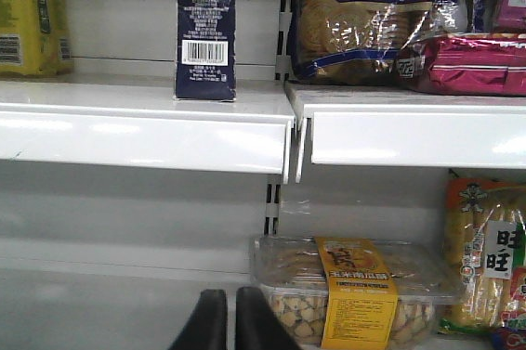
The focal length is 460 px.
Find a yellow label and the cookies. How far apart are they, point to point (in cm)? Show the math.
Yellow label: pixel (349, 291), depth: about 49.3 cm
Cookies: pixel (349, 39), depth: about 46.5 cm
Gap in the image plane: about 26.0 cm
Depth gap = 49.3 - 46.5 = 2.8 cm
Straight-line distance = sqrt(gap in the image plane^2 + depth gap^2) = sqrt(26.0^2 + 2.8^2) = 26.2 cm
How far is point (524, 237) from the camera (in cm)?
55.7
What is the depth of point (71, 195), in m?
0.662
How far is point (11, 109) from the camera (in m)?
0.274
